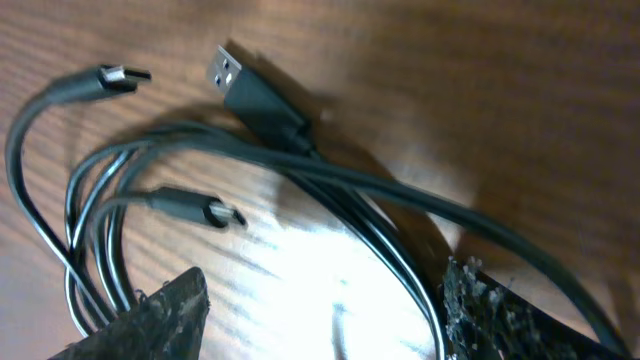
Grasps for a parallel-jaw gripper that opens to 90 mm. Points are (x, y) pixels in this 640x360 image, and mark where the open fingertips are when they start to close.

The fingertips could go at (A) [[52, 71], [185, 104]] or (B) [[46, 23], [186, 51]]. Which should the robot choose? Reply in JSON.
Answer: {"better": "A", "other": "slips"}

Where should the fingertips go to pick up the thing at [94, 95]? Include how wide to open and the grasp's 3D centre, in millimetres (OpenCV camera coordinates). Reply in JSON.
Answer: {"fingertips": [[102, 40], [127, 128]], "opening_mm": 33, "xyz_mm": [-77, -36, 123]}

